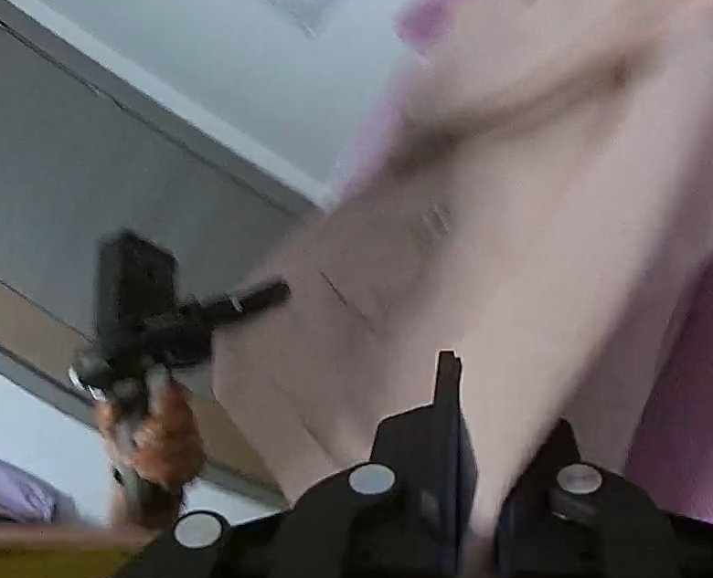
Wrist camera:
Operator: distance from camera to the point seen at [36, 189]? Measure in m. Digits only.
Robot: 1.45
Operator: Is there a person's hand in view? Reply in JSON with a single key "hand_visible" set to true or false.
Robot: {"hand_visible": true}
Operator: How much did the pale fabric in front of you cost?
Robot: I can't tell its price.
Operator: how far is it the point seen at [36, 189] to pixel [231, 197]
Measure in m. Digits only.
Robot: 0.61
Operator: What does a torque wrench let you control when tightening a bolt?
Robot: It lets you control how much turning force is applied to the bolt.
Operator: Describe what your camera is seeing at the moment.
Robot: Past my black gripper jaws, a large piece of pale pinkish-beige fabric hangs in front of me, while a hand at the left holds up a black device against a grey and white background.
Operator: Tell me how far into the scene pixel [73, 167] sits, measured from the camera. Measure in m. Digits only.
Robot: 1.48
